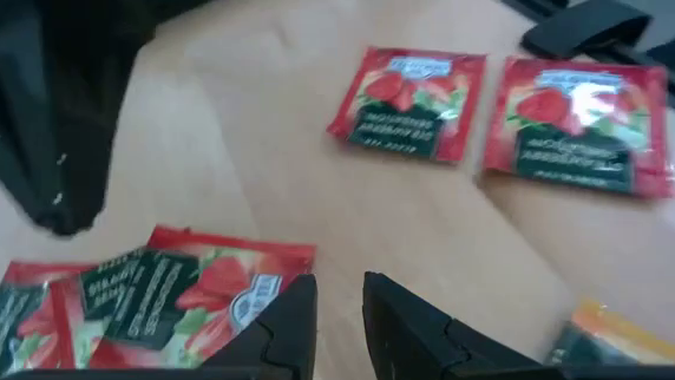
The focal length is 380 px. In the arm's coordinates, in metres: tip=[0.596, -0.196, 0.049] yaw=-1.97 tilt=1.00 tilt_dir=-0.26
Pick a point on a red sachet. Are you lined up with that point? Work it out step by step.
Red sachet: pixel (576, 130)
Where the gripper would land, going straight down: (352, 332)
Error right in the picture ~ 0.104 m
Error up in the picture ~ 0.078 m
Picture right, in the arm's axes = (cos(yaw), sin(yaw)) = (cos(-1.97), sin(-1.97)) = (-0.389, -0.921)
Picture up, in the arm's axes = (-sin(yaw), cos(yaw)) = (0.921, -0.389)
Move = error right * picture right + error up * picture up = 0.104 * (-0.389, -0.921) + 0.078 * (0.921, -0.389) = (0.031, -0.126) m
Target = tip + move = (0.596, -0.196) + (0.031, -0.126) = (0.627, -0.322) m
Length of the move = sqrt(0.031**2 + (-0.126)**2) = 0.130 m
Lined up (within 0.02 m)? 0.130 >= 0.02, so no
